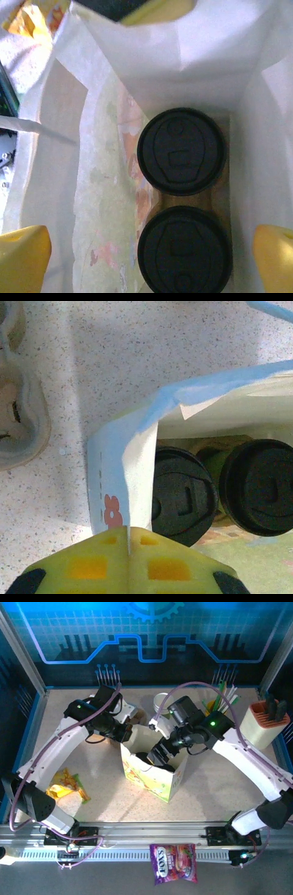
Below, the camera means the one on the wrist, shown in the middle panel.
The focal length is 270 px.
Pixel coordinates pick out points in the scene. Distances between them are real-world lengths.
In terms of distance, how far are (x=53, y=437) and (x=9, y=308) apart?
5.49 inches

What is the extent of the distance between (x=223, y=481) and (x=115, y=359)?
0.640ft

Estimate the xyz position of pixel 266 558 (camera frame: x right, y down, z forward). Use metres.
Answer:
(0.102, 0.094, 0.236)

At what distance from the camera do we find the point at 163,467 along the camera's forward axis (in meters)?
0.21

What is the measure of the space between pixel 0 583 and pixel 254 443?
0.31 m

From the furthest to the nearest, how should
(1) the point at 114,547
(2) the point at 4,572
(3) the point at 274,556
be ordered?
(2) the point at 4,572 → (3) the point at 274,556 → (1) the point at 114,547

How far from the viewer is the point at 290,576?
205mm

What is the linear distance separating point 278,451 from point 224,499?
6.3 centimetres

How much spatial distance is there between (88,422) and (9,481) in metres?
0.11

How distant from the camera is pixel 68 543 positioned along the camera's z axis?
310mm

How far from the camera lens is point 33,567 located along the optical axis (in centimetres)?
6.2

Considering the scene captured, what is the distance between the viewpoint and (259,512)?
0.767 feet

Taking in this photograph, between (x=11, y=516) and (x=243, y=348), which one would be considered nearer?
(x=11, y=516)

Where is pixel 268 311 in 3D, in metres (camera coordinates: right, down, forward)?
(0.174, -0.195, 0.391)

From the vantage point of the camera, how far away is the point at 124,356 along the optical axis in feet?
1.09

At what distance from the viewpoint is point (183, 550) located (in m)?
0.07

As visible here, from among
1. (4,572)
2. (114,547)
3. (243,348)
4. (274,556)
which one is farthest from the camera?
(243,348)

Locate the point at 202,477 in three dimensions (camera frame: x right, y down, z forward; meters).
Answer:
(0.044, 0.024, 0.218)

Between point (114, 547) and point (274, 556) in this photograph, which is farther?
point (274, 556)

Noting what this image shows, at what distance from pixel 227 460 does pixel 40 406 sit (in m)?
0.17

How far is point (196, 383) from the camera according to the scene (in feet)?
0.24

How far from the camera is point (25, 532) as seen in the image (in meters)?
0.30

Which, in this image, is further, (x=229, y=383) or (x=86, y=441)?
(x=86, y=441)
